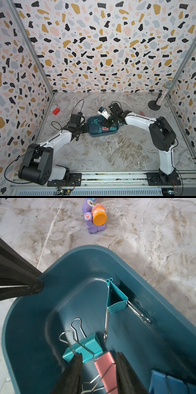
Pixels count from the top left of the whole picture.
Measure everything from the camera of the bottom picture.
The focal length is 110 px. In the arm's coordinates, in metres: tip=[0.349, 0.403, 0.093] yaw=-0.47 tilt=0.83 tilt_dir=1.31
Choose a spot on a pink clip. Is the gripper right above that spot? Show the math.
Pink clip: at (106, 367)
Going straight down, the gripper lands at: (109, 350)
Offset right in the picture ≈ -0.003 m
Offset up in the picture ≈ -0.018 m
Picture right, in the arm's axes = (cos(yaw), sin(yaw)) = (cos(-0.47), sin(-0.47)) = (0.892, -0.453)
Picture up, in the arm's axes = (-sin(yaw), cos(yaw)) = (0.453, 0.892)
Move = offset right * picture right + offset up * picture up = -0.003 * (0.892, -0.453) + (-0.018) * (0.453, 0.892) = (-0.011, -0.015) m
Target = tip + move = (0.349, 0.403) + (-0.011, -0.015) = (0.338, 0.388) m
Distance to move = sqrt((-0.011)^2 + (-0.015)^2) = 0.019 m
Lined up (within 0.02 m)? 0.019 < 0.02, so yes
